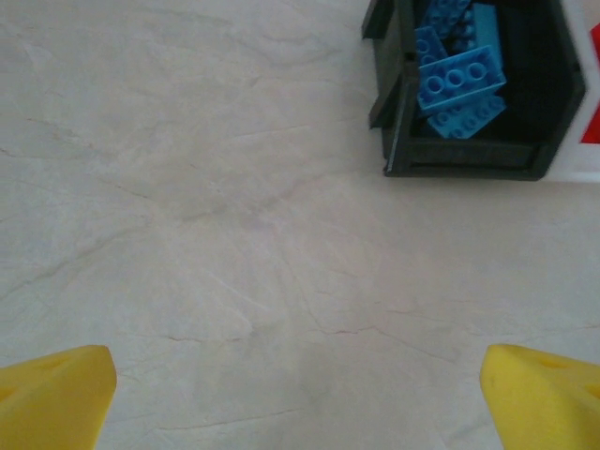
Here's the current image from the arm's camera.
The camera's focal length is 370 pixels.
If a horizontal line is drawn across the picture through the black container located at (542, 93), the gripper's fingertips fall below it.
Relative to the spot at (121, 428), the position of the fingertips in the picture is higher.
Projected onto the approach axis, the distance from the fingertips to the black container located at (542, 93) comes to 8 in.
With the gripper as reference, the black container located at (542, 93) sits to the right.
